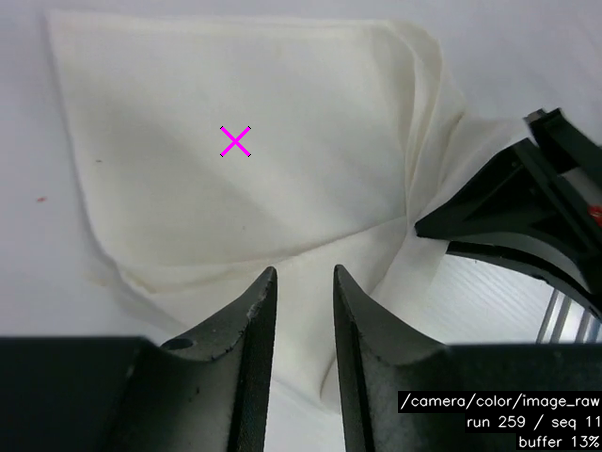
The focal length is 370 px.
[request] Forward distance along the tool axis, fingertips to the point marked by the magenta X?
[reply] 9 centimeters more.
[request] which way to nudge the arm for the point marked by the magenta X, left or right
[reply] Left, that's it.
